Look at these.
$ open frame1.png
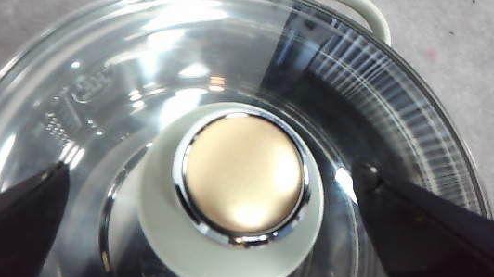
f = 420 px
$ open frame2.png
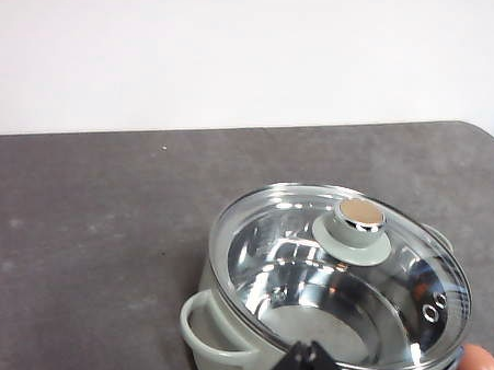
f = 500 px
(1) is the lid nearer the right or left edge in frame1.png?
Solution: left
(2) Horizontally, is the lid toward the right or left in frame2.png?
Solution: right
